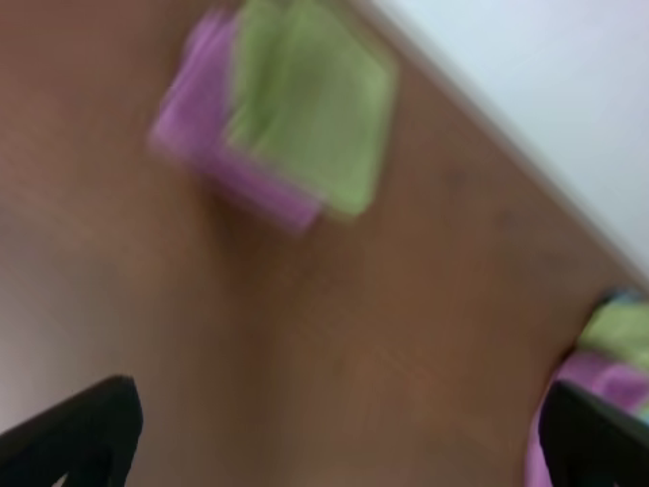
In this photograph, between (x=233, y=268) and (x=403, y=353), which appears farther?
(x=403, y=353)

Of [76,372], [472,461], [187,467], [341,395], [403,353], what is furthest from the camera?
[472,461]

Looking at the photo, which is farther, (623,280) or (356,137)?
(623,280)

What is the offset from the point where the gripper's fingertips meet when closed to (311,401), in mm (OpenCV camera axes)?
(-13, 110, 306)

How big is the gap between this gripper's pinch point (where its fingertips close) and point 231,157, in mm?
257

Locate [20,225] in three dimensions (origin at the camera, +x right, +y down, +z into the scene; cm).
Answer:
(-20.6, -1.2, 30.1)

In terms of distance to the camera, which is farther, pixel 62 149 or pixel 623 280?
pixel 623 280

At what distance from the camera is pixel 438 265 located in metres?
0.48

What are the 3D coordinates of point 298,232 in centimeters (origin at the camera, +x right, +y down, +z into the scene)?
(-2.4, -1.1, 40.3)

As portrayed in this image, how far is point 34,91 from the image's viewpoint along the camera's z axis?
1.014 feet

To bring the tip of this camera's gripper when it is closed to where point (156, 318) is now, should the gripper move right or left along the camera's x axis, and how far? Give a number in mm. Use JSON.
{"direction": "left", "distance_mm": 131}

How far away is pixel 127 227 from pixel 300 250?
14.6 centimetres

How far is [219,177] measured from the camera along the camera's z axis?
34.8 centimetres

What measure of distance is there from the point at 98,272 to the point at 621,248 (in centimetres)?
72.5

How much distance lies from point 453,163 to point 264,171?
26.1cm

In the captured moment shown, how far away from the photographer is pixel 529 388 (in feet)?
1.81

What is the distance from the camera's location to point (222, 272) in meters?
0.37

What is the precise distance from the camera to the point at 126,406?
0.09 meters

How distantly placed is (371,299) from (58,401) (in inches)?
10.67

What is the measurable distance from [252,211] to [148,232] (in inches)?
3.39

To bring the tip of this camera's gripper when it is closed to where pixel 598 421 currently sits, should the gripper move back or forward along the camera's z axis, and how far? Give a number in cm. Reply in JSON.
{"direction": "back", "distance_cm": 2.1}

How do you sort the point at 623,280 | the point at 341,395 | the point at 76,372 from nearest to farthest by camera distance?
the point at 76,372 < the point at 341,395 < the point at 623,280

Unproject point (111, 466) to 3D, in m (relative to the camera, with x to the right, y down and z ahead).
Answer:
(-0.042, 0.044, 0.087)

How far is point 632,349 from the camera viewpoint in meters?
0.59

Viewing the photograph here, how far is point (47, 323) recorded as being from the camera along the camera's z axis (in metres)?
0.30

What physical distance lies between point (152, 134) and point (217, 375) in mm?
199

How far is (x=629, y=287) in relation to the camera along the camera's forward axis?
680mm
